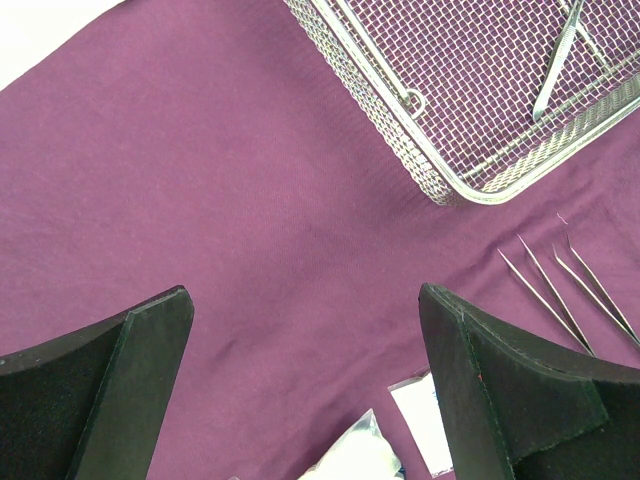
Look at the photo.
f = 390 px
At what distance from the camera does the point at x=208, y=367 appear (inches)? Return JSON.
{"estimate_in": 10.7}
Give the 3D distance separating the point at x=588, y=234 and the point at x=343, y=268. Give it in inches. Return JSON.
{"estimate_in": 7.0}
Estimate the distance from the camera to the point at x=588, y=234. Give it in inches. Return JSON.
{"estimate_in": 11.0}
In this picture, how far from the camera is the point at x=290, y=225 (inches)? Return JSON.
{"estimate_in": 10.8}
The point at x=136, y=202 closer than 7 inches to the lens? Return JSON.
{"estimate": false}
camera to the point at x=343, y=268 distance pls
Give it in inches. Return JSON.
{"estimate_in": 10.8}
